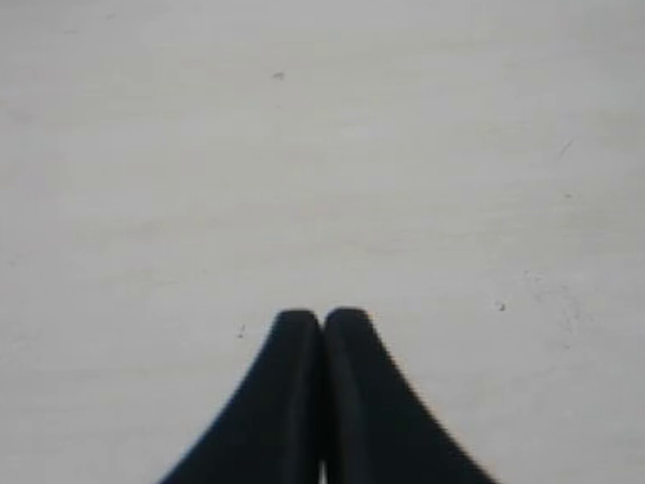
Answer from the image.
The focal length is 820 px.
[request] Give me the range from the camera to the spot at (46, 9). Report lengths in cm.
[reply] I'd estimate 61.0 cm.
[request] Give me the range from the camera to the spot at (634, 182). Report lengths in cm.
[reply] I'd estimate 41.5 cm.
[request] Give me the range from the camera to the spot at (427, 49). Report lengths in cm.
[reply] I'd estimate 53.0 cm.
